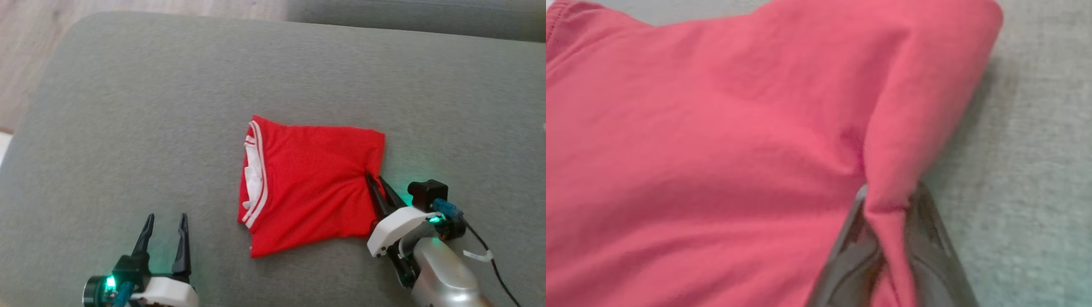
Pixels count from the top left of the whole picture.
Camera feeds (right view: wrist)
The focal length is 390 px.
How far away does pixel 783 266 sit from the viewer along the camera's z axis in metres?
0.095

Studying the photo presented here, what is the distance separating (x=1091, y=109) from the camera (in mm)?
95

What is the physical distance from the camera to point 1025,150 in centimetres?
9.6

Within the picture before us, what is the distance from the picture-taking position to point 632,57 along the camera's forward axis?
0.173 metres

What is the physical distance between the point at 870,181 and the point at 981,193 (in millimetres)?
29

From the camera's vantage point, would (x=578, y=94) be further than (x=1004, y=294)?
Yes

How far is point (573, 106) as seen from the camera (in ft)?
0.528

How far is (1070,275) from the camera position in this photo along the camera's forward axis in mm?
73

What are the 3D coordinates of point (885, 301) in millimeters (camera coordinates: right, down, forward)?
(13, 29, 74)

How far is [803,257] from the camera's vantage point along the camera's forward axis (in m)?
0.095

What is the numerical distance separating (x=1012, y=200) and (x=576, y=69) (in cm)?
17.9

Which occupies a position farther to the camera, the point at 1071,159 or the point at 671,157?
the point at 671,157

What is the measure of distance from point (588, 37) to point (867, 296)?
18.3 cm

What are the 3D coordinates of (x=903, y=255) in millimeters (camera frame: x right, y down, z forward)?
(17, 21, 77)

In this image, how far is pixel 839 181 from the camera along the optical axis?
10.5 centimetres

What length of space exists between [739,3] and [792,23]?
139 millimetres

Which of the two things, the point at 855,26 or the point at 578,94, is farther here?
the point at 578,94
